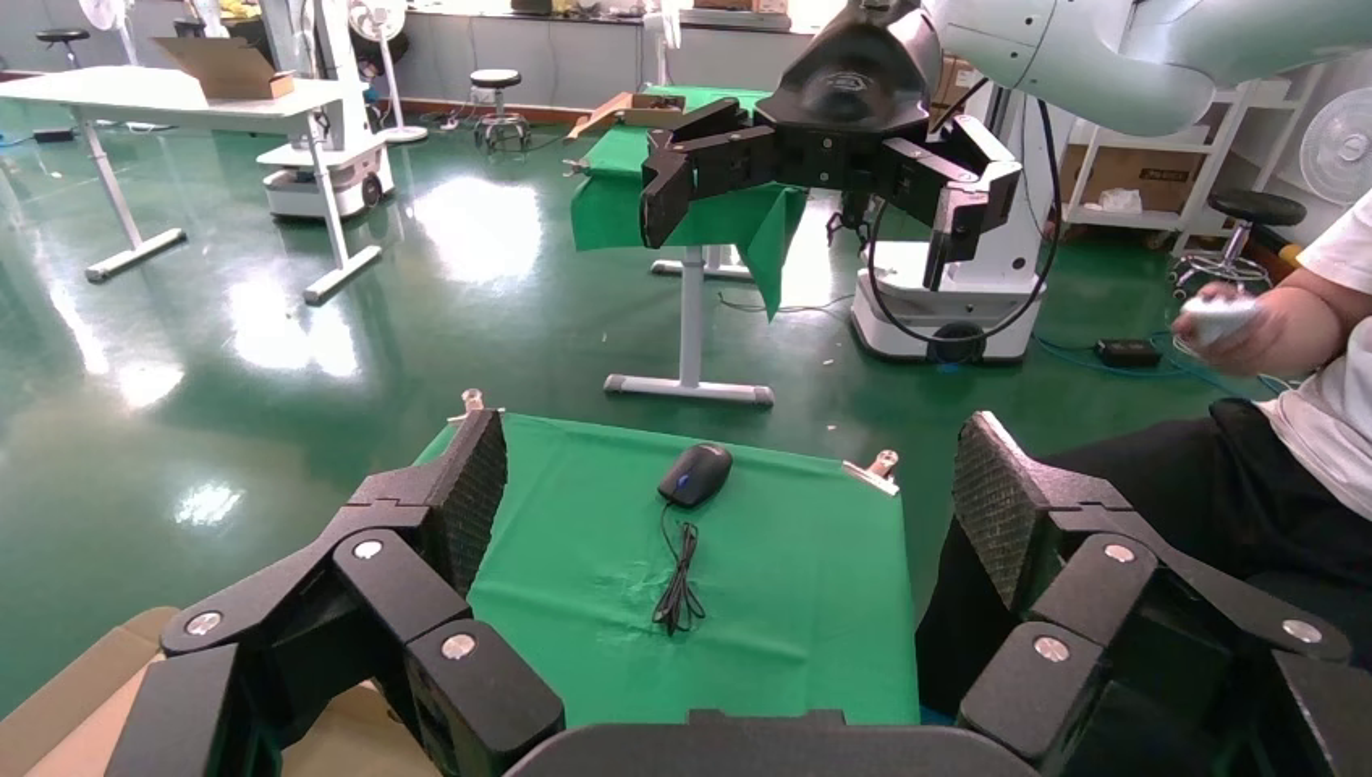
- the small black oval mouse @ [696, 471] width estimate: 6.1 cm.
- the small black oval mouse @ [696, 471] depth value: 82.2 cm.
